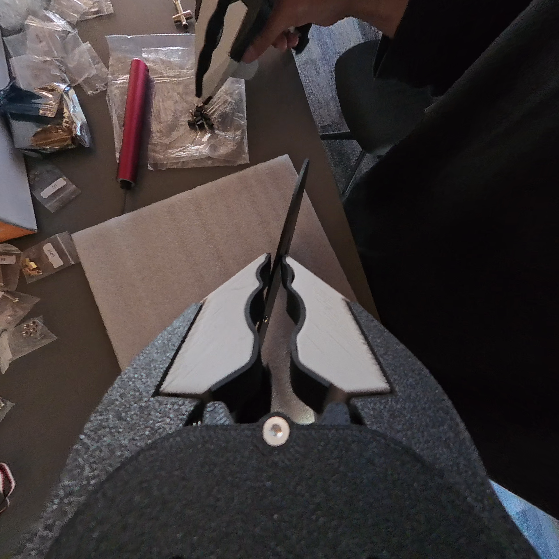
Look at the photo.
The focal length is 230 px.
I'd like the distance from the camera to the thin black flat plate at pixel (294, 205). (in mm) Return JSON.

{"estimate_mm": 151}

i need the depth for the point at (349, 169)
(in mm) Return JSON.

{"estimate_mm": 1451}

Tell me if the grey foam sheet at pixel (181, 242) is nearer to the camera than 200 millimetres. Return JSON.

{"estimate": false}

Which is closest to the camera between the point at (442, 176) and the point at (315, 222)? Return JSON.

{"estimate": "point at (442, 176)"}

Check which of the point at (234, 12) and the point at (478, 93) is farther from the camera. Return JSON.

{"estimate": "point at (234, 12)"}

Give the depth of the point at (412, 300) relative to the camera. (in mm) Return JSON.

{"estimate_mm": 260}

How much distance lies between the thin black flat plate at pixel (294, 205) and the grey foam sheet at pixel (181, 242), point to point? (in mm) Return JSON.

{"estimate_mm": 186}

